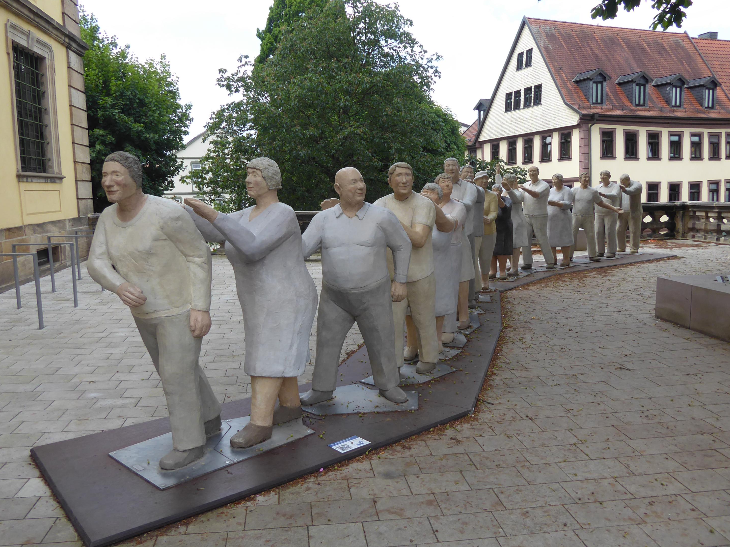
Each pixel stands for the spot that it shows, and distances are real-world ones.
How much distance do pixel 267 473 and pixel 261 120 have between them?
643 inches

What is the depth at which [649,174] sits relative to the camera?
102 feet

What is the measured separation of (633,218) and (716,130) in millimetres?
21276

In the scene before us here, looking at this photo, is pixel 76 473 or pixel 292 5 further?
pixel 292 5

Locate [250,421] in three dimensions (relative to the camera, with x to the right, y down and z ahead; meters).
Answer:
(-0.74, 0.96, 4.08)

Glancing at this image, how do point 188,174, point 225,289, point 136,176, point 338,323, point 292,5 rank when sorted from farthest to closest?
point 292,5
point 188,174
point 225,289
point 338,323
point 136,176

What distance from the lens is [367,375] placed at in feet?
18.7

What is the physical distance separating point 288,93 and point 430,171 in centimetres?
515

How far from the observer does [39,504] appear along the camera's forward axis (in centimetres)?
347

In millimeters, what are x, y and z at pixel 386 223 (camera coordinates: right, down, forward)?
(155, -359, 4508)

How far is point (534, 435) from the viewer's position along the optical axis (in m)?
4.39

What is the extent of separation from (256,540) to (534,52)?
107 feet

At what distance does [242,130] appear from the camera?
19908mm

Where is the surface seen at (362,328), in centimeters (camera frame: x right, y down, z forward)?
(-2, 40, 463)

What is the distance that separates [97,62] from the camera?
2604 cm

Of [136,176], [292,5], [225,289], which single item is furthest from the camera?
[292,5]

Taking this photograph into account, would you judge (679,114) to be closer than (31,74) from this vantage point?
No

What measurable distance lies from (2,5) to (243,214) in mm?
9618

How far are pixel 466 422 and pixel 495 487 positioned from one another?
104 cm

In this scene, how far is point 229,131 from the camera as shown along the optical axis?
1997cm

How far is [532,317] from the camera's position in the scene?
336 inches

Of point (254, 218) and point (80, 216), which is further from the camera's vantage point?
point (80, 216)

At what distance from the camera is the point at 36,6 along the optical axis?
12.0 m
